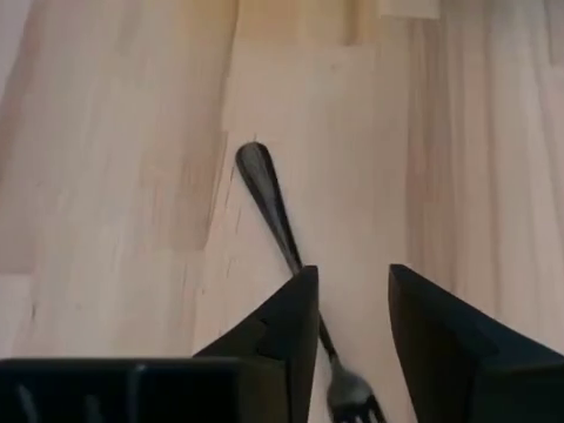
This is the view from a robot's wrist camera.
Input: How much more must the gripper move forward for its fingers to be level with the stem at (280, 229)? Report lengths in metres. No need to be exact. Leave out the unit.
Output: 0.10
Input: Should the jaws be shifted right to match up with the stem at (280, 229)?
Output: No
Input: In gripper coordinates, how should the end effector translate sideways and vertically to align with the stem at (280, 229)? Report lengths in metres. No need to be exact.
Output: left 0.03; down 0.03
